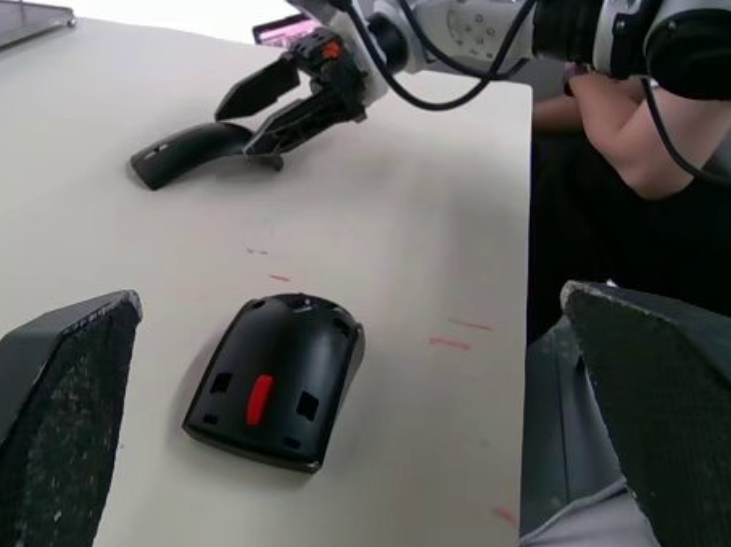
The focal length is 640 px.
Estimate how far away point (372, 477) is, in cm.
24.8
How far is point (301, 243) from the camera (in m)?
0.393
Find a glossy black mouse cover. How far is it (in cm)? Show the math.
Pixel: (277, 380)
Opposite edges: (214, 352), (342, 400)
Size in the image = sqrt((342 - 214)**2 + (400 - 352)**2) = 137 px
Real size ~ 5.7 cm
Distance = focal length * real size / size in the image = 640 * 5.7 / 137 = 26.6 cm
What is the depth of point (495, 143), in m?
0.547
